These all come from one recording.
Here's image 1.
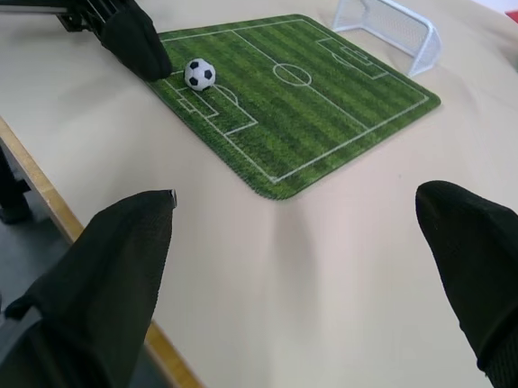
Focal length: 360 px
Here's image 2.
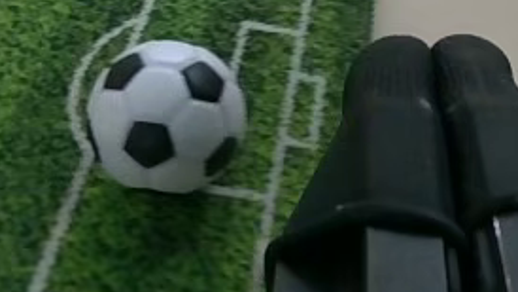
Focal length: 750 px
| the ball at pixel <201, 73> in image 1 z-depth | 248 mm |
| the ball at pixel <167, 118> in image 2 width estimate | 24 mm |
